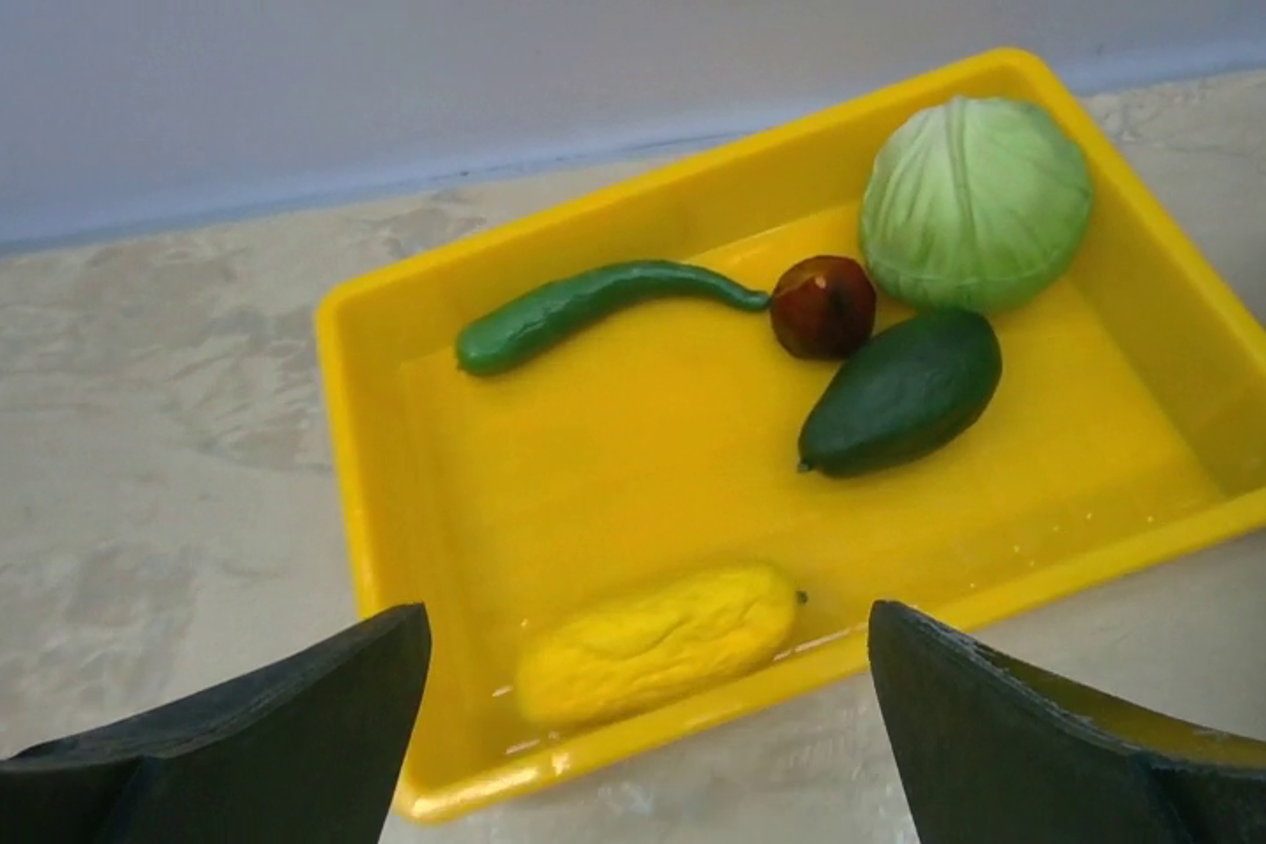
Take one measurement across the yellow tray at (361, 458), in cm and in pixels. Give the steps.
Actual size ≈ 37.1 cm
Edges: (352, 568), (1202, 259)
Apparent size = √((1202 - 352)² + (568 - 259)²) = 904 px
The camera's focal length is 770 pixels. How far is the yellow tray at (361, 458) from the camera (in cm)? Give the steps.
Distance from the camera = focal length · actual size / apparent size = 770 · 37.1 / 904 = 31.6 cm
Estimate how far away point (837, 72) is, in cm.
43.5
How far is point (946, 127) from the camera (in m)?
0.327
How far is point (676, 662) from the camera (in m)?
0.293
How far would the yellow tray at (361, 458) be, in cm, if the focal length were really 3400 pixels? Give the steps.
Distance from the camera = focal length · actual size / apparent size = 3400 · 37.1 / 904 = 139.5 cm
